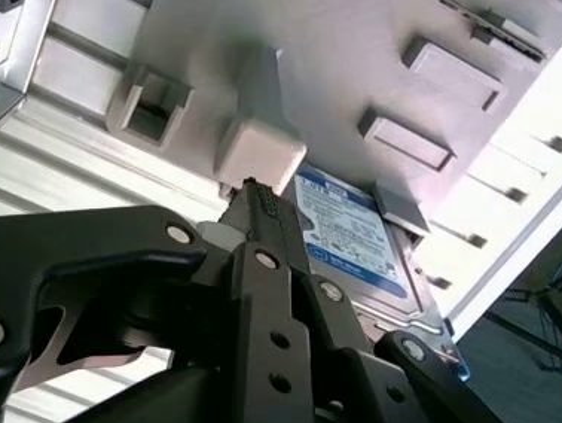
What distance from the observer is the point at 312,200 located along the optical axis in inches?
13.00

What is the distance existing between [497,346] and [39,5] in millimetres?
1435

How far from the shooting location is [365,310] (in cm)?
25.7

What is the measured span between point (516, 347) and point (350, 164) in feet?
4.29

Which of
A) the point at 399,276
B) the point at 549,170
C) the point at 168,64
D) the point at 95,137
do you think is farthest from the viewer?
the point at 549,170

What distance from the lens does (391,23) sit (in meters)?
0.34

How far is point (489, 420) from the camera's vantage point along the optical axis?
110mm

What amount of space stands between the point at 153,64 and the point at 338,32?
108mm

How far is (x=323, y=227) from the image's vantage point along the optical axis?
0.31 meters

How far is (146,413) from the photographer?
0.251 ft

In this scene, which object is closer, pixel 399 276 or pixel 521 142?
pixel 399 276

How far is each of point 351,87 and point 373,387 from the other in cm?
28.3

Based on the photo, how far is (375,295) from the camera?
0.27 meters

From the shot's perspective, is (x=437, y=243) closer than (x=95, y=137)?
No

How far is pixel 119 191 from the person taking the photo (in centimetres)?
39.0

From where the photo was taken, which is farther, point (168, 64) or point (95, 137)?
point (95, 137)

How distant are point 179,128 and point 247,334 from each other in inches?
11.42

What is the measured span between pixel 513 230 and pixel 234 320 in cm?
36.2

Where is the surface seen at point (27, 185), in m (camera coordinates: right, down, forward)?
(-0.171, -0.018, 0.384)

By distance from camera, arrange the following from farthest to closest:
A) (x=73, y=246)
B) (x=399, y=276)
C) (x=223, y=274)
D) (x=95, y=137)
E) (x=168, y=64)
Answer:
(x=95, y=137) → (x=168, y=64) → (x=399, y=276) → (x=223, y=274) → (x=73, y=246)

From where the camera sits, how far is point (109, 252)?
100 millimetres

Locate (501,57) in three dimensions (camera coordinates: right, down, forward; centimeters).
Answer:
(12.4, -8.6, 35.4)

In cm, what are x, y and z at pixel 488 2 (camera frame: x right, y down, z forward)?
(11.2, -11.3, 34.2)
